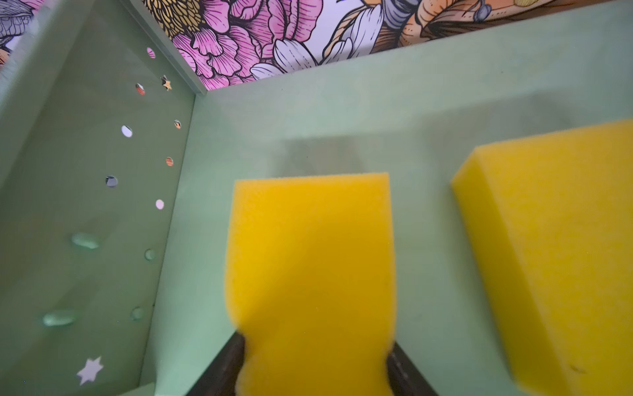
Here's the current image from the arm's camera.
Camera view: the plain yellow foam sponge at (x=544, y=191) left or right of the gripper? Right.
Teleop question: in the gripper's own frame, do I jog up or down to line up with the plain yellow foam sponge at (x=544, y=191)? Up.
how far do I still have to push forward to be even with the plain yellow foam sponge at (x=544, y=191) 0.012 metres.
